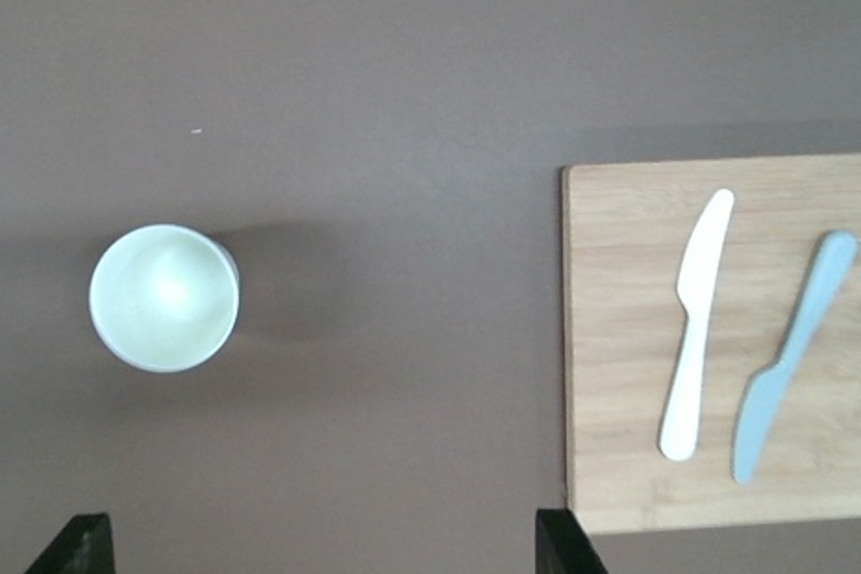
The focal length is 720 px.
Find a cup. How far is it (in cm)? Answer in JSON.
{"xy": [163, 300], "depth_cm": 43.7}
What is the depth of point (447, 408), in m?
0.46
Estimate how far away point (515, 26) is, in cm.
44.4
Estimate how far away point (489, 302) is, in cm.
45.9
